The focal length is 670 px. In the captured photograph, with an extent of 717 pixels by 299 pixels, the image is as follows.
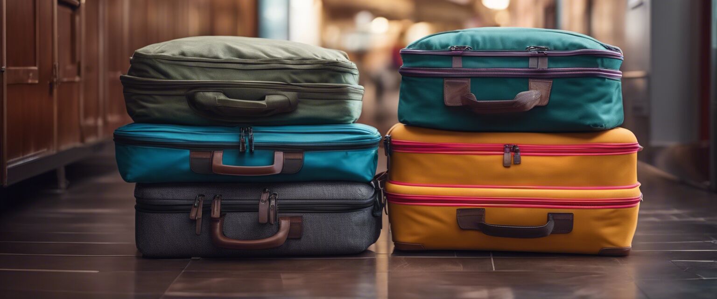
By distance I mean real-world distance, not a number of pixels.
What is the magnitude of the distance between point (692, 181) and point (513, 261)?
2.19m

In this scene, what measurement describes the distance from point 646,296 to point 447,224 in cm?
58

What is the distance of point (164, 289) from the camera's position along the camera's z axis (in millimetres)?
1631

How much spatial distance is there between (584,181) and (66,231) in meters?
1.76

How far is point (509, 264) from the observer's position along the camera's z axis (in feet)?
6.13

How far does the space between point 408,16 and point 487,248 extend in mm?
4124

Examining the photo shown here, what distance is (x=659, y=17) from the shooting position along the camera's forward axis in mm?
3990

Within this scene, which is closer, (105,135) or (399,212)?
(399,212)

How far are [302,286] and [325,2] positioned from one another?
175 inches

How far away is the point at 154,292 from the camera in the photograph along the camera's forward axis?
63.3 inches

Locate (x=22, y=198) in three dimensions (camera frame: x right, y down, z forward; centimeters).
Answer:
(-158, 23, 314)

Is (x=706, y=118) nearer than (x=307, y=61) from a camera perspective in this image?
No

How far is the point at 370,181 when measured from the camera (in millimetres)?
2006

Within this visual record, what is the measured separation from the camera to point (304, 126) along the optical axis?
1.94 metres

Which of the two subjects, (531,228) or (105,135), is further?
(105,135)

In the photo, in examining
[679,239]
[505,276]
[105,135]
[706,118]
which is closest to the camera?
[505,276]

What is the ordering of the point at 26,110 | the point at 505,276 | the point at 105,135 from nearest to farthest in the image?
the point at 505,276 < the point at 26,110 < the point at 105,135

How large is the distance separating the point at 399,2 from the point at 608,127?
162 inches

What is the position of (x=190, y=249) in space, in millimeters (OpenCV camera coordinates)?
(-481, 286, 1909)

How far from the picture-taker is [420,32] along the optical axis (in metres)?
5.87

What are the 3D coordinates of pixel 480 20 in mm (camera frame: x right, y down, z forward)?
(1077, -1135, 5898)

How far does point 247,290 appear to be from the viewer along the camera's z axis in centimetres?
162

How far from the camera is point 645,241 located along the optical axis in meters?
2.18
